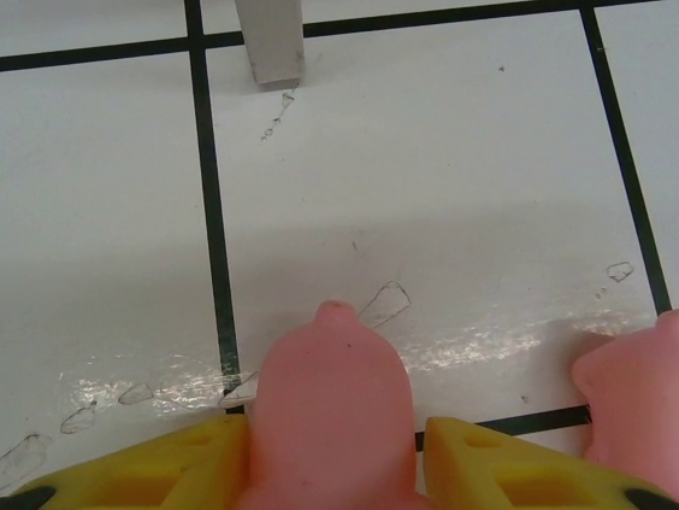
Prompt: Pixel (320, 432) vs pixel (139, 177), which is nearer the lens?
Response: Pixel (320, 432)

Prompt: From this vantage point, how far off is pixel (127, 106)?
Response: 11.3 cm

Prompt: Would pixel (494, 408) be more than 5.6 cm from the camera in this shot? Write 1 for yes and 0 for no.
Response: 1

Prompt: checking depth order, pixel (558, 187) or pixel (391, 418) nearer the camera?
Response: Pixel (391, 418)

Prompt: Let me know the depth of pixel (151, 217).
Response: 10.8 cm

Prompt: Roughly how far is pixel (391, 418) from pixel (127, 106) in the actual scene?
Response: 9.3 cm

